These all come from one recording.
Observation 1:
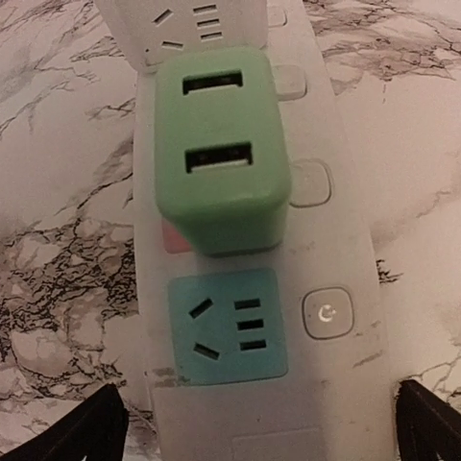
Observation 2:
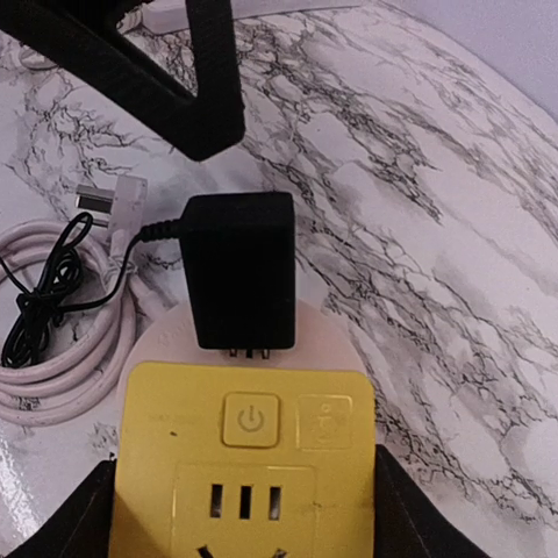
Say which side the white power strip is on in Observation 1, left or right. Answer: Left
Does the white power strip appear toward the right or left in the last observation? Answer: Left
